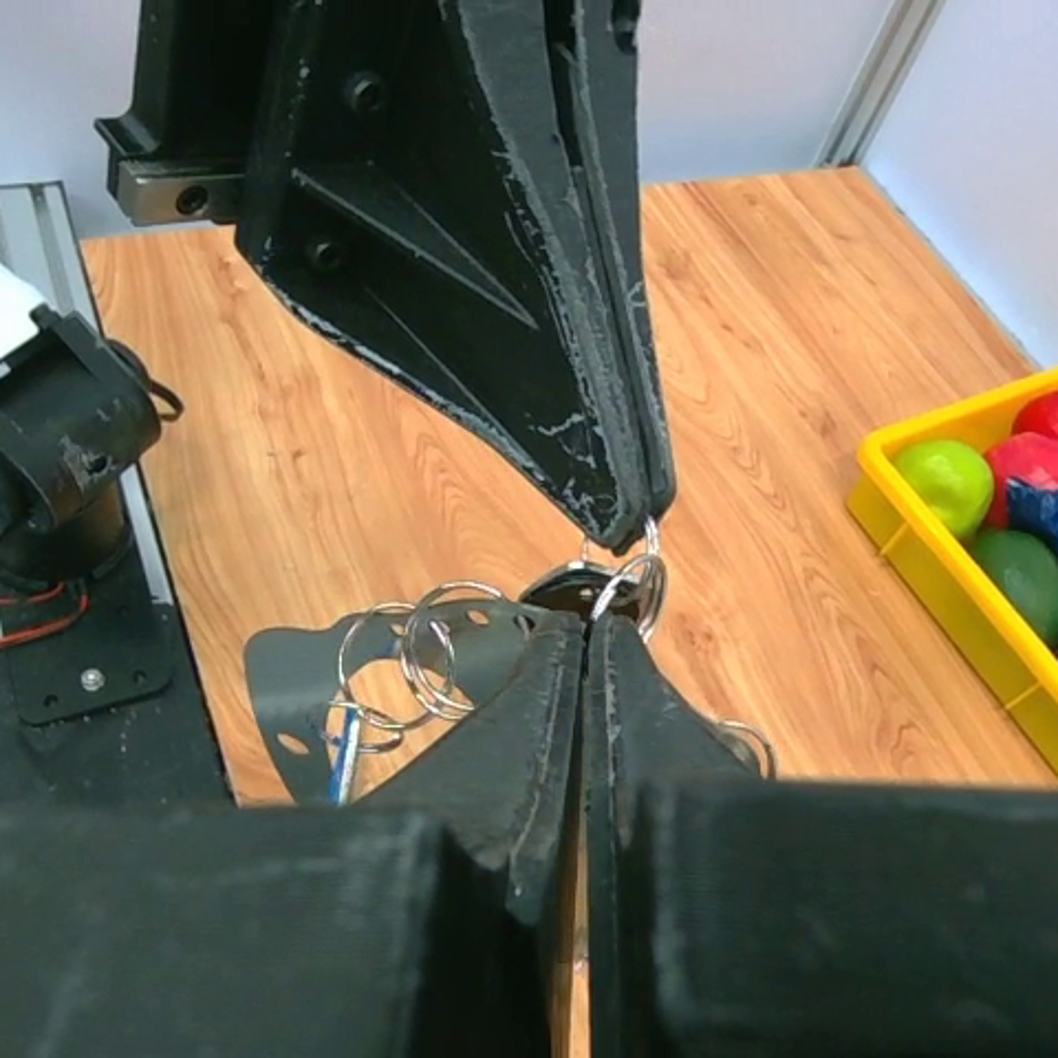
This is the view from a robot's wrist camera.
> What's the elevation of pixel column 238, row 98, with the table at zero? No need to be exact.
about 376 mm
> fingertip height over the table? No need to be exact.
about 344 mm
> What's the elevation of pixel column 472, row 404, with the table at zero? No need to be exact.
about 350 mm
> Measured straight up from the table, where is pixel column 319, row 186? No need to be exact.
about 373 mm
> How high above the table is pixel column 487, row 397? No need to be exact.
about 352 mm
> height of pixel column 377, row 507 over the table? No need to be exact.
about 0 mm
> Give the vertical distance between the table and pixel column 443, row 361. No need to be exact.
about 351 mm
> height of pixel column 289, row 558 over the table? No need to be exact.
about 0 mm
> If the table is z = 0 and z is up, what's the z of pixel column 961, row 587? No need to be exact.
about 50 mm
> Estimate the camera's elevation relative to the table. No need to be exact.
about 473 mm
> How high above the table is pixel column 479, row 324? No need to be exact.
about 362 mm
